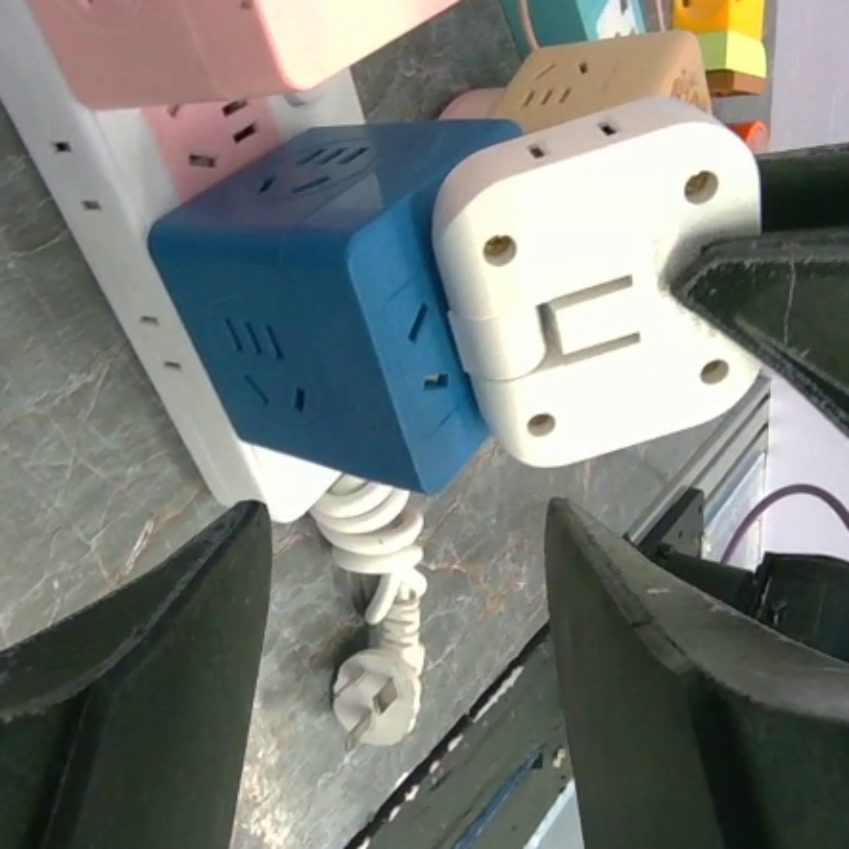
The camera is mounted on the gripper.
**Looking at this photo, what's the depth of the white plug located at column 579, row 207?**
14.0 centimeters or so.

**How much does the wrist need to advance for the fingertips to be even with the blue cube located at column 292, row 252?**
Roughly 3.6 centimeters ahead of the tips.

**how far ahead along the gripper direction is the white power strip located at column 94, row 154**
I'd say 6.4 centimeters.

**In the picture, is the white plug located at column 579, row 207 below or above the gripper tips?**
The white plug located at column 579, row 207 appears above the gripper tips in the picture.

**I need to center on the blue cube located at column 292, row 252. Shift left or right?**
Left for the blue cube located at column 292, row 252.

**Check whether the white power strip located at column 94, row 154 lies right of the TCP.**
No

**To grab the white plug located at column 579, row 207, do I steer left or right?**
Confirmed: right.

